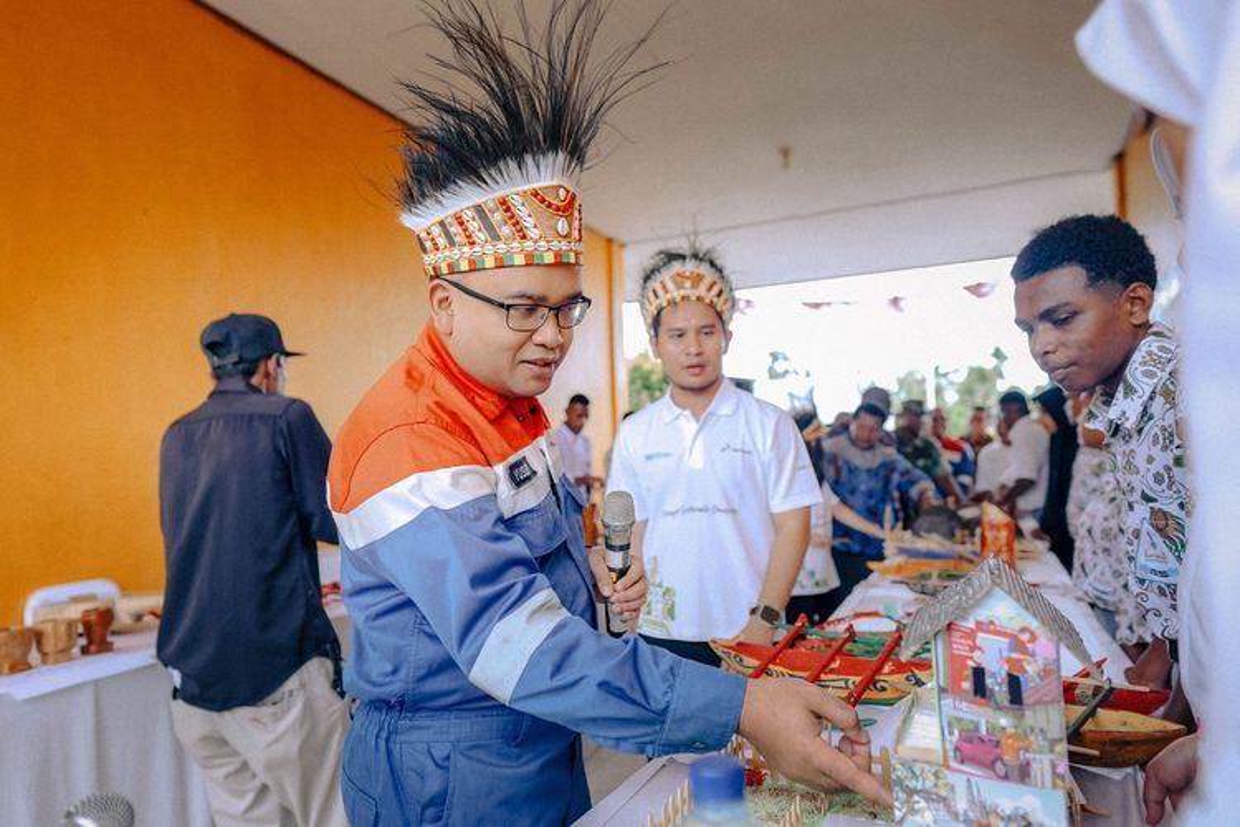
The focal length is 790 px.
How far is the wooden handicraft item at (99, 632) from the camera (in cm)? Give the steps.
Opposite edges: (97, 606), (97, 654)
True size ≈ 17.4 cm
Apparent size = 654 - 606 = 48 px
Distance from the camera = focal length * true size / apparent size = 790 * 17.4 / 48 = 286.4 cm
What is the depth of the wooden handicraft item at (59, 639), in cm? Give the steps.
Opposite edges: (55, 618), (55, 664)
True size ≈ 15.9 cm
Apparent size = 664 - 618 = 46 px
Distance from the camera = focal length * true size / apparent size = 790 * 15.9 / 46 = 273.1 cm
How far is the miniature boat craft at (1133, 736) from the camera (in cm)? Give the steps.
Opposite edges: (1065, 718), (1187, 733)
True size ≈ 20.3 cm
Apparent size = sqrt((1187 - 1065)^2 + (733 - 718)^2) = 123 px
Distance from the camera = focal length * true size / apparent size = 790 * 20.3 / 123 = 130.4 cm
